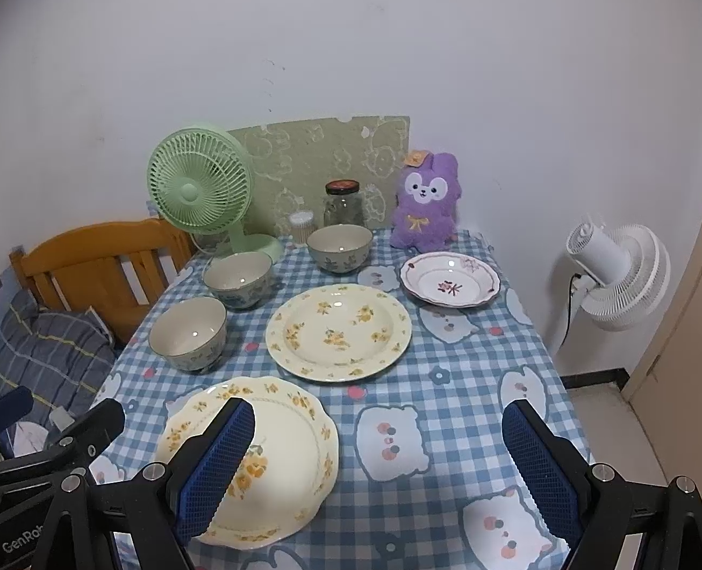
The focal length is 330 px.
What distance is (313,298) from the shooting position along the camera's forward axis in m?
0.529

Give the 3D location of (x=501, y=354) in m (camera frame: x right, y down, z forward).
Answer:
(0.215, 0.097, 0.431)

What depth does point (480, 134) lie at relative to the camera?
2.147ft

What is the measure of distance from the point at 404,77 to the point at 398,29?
0.375 feet

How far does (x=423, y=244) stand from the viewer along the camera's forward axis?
67.8 cm

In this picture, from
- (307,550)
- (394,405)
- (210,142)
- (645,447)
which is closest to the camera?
(307,550)

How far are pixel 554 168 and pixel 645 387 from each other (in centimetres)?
103.1

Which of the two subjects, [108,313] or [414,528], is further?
[108,313]

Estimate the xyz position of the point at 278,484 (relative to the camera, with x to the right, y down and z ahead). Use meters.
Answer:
(-0.080, 0.205, 0.295)

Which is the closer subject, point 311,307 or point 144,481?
point 144,481

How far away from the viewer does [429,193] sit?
647 mm

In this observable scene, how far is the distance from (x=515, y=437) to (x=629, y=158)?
96.4 cm

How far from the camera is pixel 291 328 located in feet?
1.591

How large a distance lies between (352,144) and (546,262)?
61.6 centimetres

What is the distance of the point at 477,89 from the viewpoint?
597 mm

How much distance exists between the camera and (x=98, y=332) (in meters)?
0.879

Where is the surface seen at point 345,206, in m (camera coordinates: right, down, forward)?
(-0.013, -0.164, 0.675)

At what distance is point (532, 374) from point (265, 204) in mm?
674

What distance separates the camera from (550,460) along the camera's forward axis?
0.071 meters

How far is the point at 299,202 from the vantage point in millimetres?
770

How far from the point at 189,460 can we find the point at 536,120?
0.842 m

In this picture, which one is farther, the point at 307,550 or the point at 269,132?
the point at 269,132

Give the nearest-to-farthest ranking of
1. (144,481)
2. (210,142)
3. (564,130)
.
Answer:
(144,481) < (210,142) < (564,130)
